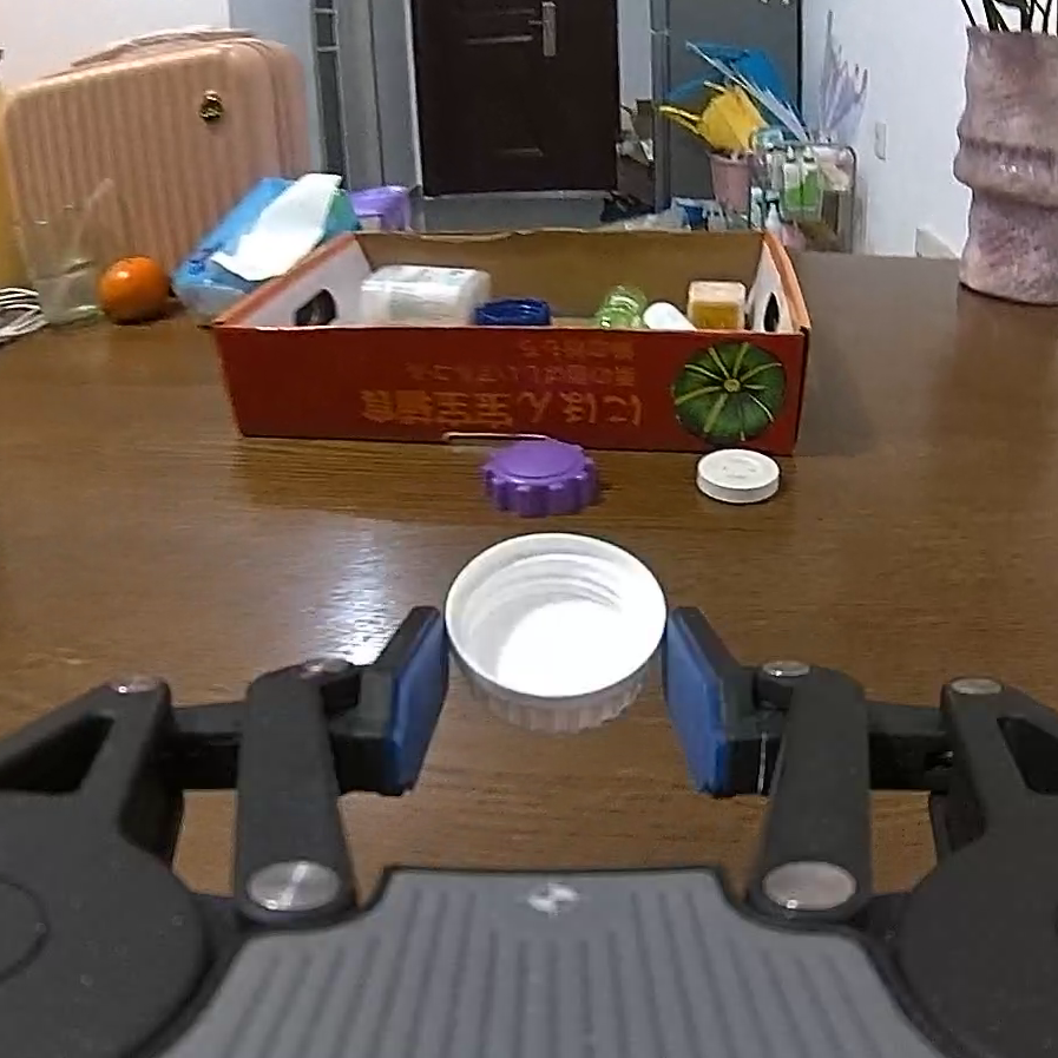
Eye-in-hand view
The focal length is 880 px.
Q1. If I'm looking through this camera, how far away is the tissue pack? Measure in centimetres.
A1. around 66.5 cm

Q2. Quick check: width of the purple cap at (539,477)? Measure in centimetres.
A2. around 5.5 cm

Q3. Is the wide white cap at (554,622) or is the small white lid the farther one from the camera?
A3. the small white lid

Q4. nearer the camera? the orange cardboard box or the pink case
A4. the orange cardboard box

